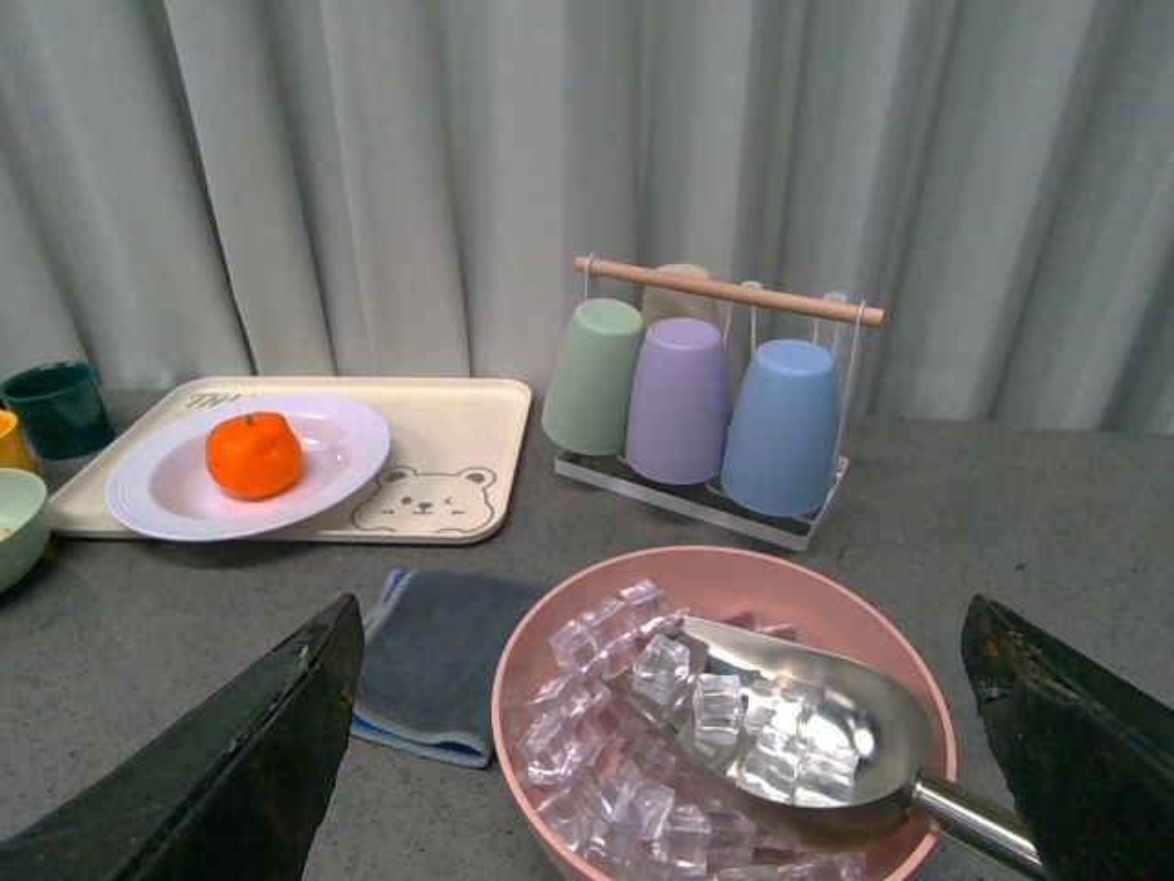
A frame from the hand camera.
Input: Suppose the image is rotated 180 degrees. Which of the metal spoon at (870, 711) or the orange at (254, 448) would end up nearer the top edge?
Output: The metal spoon
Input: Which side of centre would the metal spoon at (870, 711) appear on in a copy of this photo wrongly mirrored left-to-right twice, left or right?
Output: Right
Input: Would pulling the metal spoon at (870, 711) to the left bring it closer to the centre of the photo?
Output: Yes
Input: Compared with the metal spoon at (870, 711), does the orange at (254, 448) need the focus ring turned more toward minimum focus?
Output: No
